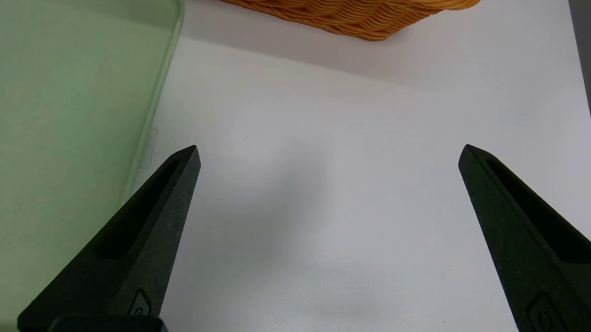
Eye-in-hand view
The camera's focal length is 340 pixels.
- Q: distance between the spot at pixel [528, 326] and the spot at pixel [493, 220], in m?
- Around 0.027m, point to point.
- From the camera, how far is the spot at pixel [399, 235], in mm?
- About 254mm.
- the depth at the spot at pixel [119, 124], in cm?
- I'd say 23.8cm.
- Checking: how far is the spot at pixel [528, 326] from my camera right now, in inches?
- The depth is 3.0in.
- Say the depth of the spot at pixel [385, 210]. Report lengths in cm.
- Roughly 25.8cm from the viewpoint.
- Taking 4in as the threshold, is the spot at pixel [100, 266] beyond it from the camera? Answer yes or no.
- No.
